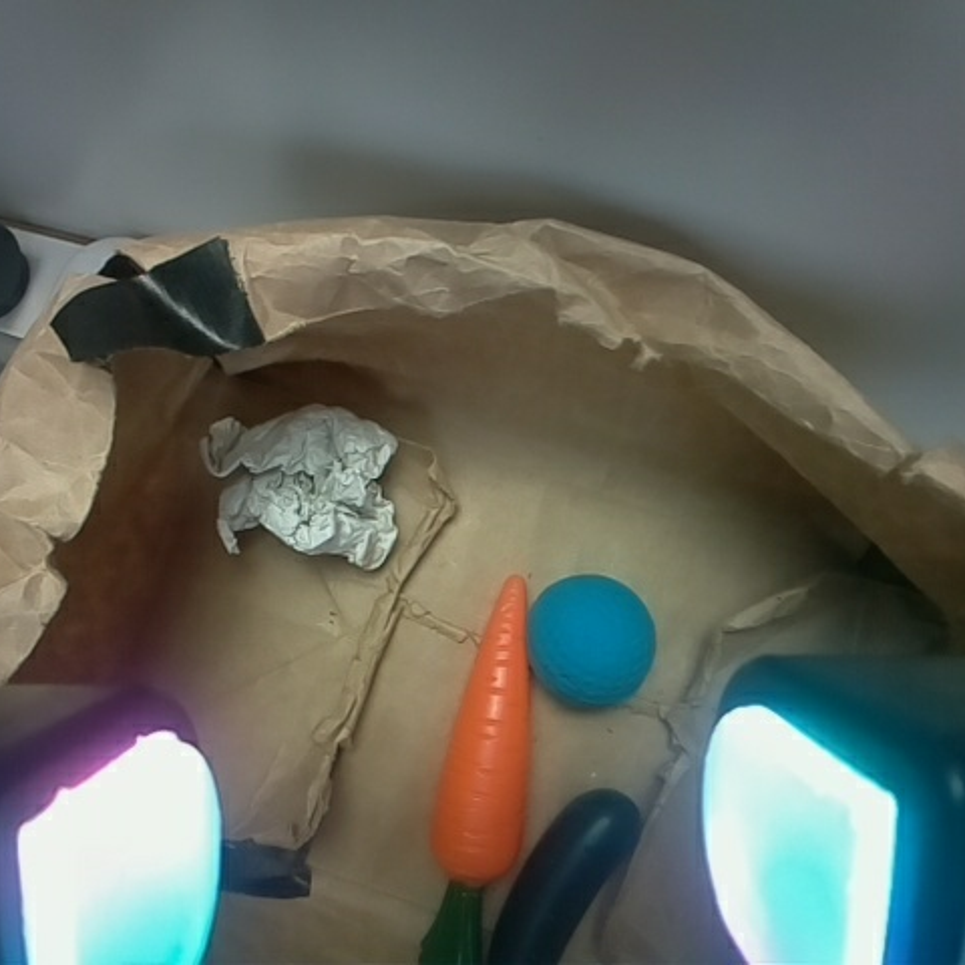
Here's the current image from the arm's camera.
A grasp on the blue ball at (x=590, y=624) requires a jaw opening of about 3.8 cm.
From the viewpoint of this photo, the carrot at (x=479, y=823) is 20.3 cm away.
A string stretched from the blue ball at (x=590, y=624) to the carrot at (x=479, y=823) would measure 7.1 cm.
